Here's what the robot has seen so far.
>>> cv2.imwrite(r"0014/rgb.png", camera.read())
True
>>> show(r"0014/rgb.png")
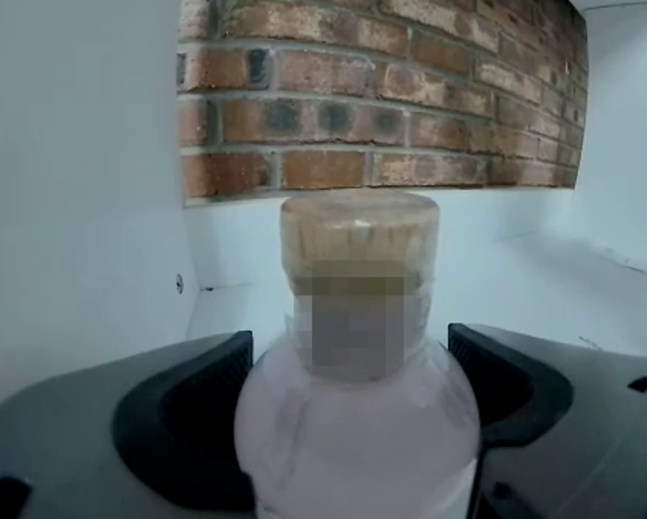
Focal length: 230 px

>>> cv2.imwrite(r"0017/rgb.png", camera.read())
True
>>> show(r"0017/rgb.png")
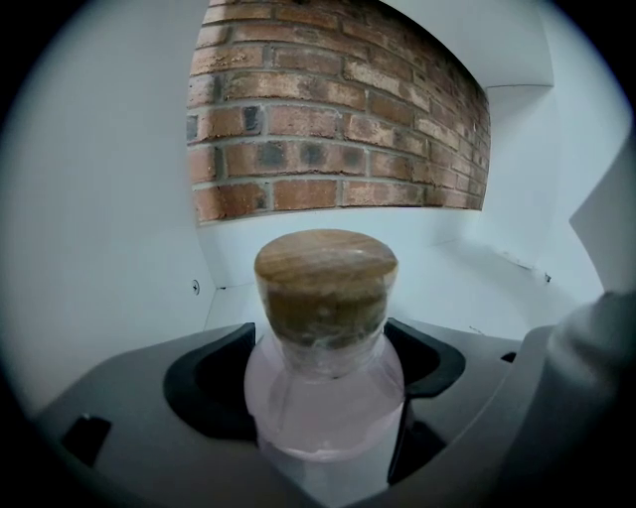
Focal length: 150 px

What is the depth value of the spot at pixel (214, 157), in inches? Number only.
6.7
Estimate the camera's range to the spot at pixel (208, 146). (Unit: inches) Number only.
6.3
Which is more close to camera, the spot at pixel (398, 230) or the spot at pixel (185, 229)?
spot at pixel (185, 229)
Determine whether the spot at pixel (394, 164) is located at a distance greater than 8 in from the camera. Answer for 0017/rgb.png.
yes
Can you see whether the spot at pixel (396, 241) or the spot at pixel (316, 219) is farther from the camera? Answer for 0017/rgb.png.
spot at pixel (396, 241)
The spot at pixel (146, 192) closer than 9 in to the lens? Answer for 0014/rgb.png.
yes
